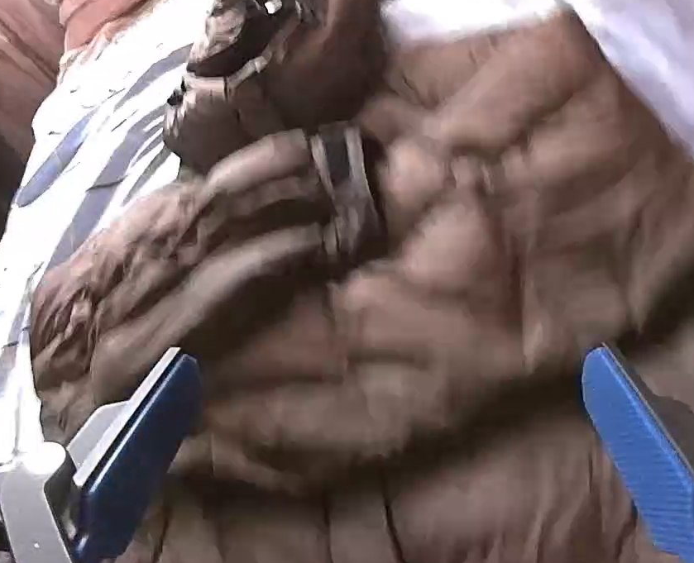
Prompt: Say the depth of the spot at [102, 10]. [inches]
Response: 39.2 in.

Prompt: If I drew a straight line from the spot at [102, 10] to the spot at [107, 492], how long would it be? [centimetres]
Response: 126.5 cm.

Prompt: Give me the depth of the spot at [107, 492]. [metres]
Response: 0.080 m.

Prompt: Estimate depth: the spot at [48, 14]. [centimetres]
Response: 125.3 cm.

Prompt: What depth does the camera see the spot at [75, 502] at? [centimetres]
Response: 7.4 cm.

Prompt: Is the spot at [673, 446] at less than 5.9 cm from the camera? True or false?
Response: False.

